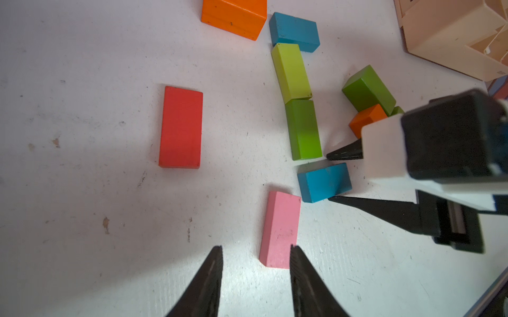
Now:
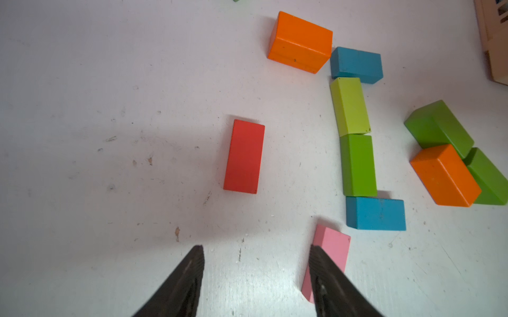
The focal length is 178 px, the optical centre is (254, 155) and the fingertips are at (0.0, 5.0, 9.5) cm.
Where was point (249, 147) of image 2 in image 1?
[187, 117]
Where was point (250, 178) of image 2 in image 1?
[191, 151]
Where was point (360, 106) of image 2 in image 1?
[301, 72]
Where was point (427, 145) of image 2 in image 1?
[362, 108]
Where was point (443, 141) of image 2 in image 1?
[373, 102]
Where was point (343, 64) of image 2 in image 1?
[281, 30]
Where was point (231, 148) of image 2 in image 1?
[164, 119]
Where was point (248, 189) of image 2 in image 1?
[189, 163]
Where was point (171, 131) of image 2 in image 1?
[84, 105]
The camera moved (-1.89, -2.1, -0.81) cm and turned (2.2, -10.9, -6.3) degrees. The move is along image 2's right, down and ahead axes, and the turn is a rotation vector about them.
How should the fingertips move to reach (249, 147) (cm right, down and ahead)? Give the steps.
In image 1: (187, 117)
Lens distortion: small
Corrected for the turn = (187, 117) rotated by (-2.2, 10.9, 6.3) degrees = (228, 121)
Disparity in y = 121 - 147 = -26 px
Pixels from centre = 121 - 155 = -34 px
Depth = (focal length × move down - pixels from centre × move ahead) / disparity = (178 × (-2.1) - (-34) × (-0.81)) / (-26) = (-373.8 - 27.54) / (-26) = -401.34 / (-26) = 15.4 cm
Right of the camera = (x - centre x) × depth / focal length = (249 - 254) × 15.4 / 178 = -0.4 cm
Down from the camera = (y - centre y) × depth / focal length = (147 - 155) × 15.4 / 178 = -0.7 cm
Offset = (right, down, depth) - fingertips = (-0.4, -0.7, 15.4) - (0.0, 5.0, 9.5) = (-0.4, -5.7, 5.9) cm
Would closing now pinch that exact spot? no
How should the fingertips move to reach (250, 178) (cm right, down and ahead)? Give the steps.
In image 1: (191, 151)
Lens distortion: small
Corrected for the turn = (191, 151) rotated by (-2.2, 10.9, 6.3) degrees = (227, 153)
Disparity in y = 153 - 178 = -25 px
Pixels from centre = 153 - 155 = -2 px
Depth = (focal length × move down - pixels from centre × move ahead) / disparity = (178 × (-2.1) - (-2) × (-0.81)) / (-25) = (-373.8 - 1.62) / (-25) = -375.42 / (-25) = 15.0 cm
Right of the camera = (x - centre x) × depth / focal length = (250 - 254) × 15.0 / 178 = -0.3 cm
Down from the camera = (y - centre y) × depth / focal length = (178 - 155) × 15.0 / 178 = 1.9 cm
Offset = (right, down, depth) - fingertips = (-0.3, 1.9, 15.0) - (0.0, 5.0, 9.5) = (-0.3, -3.1, 5.5) cm
Would closing now pinch that exact spot? no
